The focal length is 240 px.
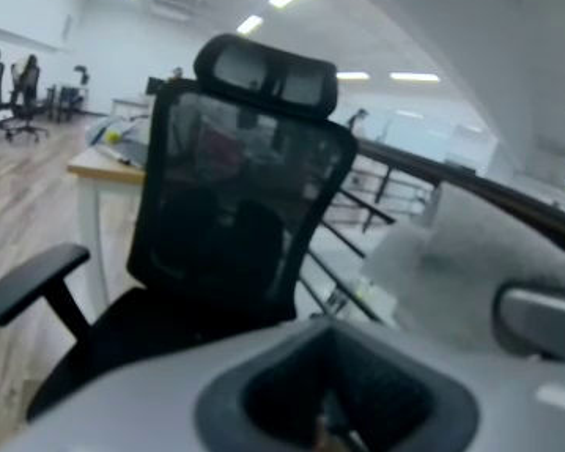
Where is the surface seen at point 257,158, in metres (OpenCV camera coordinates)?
(-0.061, -0.158, 0.543)

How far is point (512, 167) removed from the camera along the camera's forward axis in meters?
3.781

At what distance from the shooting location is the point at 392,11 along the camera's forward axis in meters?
1.306

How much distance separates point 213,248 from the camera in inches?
22.79

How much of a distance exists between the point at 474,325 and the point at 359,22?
4968 mm

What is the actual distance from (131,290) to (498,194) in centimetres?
97.7

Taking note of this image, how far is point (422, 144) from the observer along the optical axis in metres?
4.265

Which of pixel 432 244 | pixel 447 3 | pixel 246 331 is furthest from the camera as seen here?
pixel 447 3

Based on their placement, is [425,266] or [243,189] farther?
[243,189]

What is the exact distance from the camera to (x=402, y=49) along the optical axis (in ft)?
11.189

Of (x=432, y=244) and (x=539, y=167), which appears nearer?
(x=432, y=244)

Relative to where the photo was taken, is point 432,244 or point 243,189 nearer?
point 432,244

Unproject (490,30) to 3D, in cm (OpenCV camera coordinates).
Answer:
(206.0, -201.0, 135.5)

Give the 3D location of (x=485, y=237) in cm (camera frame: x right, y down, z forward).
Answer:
(9.9, 0.8, 9.1)

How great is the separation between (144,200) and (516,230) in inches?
25.84

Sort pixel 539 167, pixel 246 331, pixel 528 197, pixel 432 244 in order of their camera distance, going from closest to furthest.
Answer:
pixel 432 244 < pixel 528 197 < pixel 246 331 < pixel 539 167

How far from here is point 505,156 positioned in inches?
140.97

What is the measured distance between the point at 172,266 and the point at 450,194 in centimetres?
62.5

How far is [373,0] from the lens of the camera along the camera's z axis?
4.128 feet

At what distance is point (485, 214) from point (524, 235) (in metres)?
0.023

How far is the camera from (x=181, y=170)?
1.790 feet

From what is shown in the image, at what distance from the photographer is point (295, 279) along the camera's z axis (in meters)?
0.587

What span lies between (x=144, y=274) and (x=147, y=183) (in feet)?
0.792
